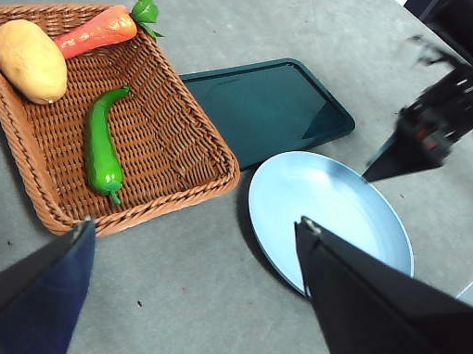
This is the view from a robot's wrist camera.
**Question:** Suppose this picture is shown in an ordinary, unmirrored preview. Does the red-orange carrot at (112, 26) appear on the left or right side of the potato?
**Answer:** right

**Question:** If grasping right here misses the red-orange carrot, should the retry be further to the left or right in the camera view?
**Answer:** left

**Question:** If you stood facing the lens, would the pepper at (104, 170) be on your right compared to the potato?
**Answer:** no

